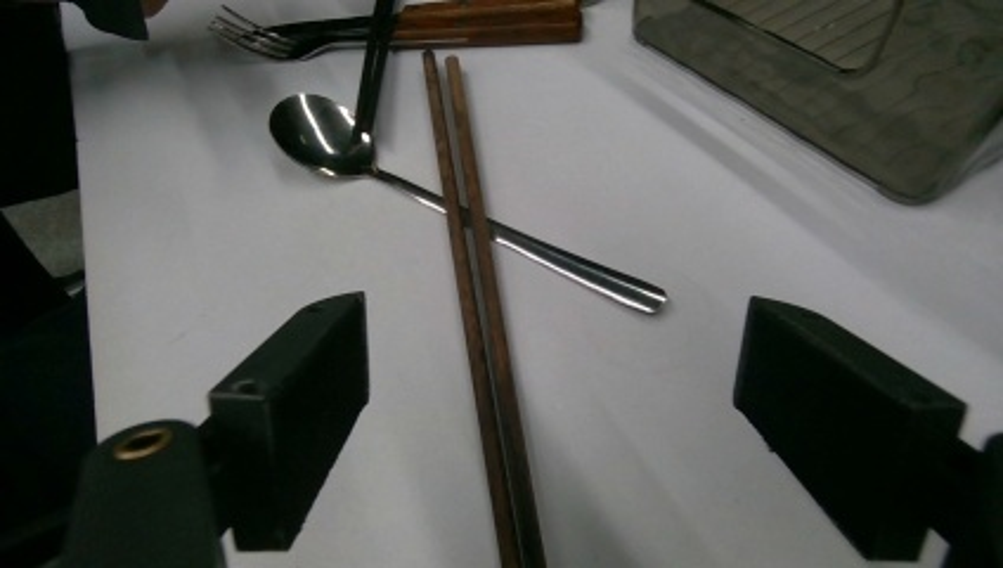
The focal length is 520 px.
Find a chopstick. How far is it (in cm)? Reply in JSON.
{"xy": [502, 436], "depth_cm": 14.5}
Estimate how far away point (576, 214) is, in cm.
18.8
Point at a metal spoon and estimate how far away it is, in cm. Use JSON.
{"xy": [311, 124], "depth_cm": 22.0}
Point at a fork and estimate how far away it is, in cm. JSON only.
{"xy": [441, 24], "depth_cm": 26.5}
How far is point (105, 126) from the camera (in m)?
0.276
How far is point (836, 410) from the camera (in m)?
0.073
